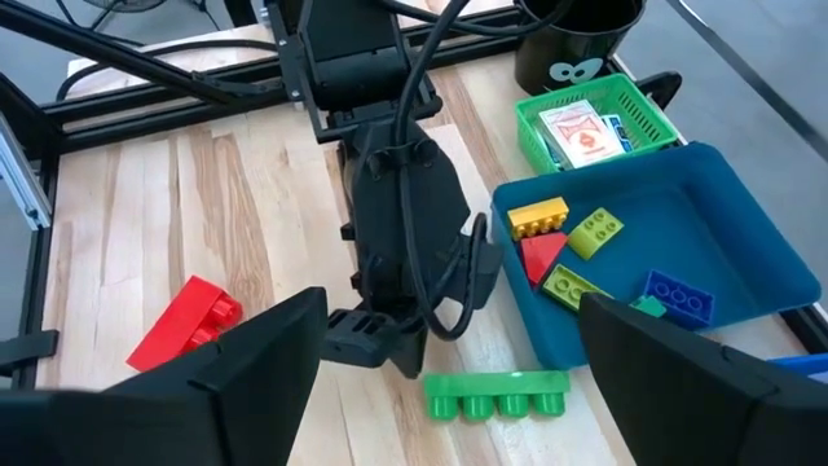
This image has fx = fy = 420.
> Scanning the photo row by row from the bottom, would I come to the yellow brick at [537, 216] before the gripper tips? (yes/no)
No.
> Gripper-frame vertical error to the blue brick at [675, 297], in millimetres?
Down by 149 millimetres.
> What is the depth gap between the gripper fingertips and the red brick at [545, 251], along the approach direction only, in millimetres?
294 millimetres.
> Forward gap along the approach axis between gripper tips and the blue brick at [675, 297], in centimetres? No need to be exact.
27 centimetres.
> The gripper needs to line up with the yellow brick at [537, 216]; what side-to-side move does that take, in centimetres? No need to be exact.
Right by 12 centimetres.
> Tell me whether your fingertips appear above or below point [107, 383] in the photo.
Above.
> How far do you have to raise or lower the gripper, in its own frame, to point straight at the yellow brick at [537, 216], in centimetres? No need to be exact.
Down by 8 centimetres.
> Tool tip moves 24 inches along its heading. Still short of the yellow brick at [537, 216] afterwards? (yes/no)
No.
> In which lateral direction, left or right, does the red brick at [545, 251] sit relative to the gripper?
Right.
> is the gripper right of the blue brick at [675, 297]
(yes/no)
No.
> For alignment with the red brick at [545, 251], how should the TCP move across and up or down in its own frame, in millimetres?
Right by 120 millimetres / down by 109 millimetres.
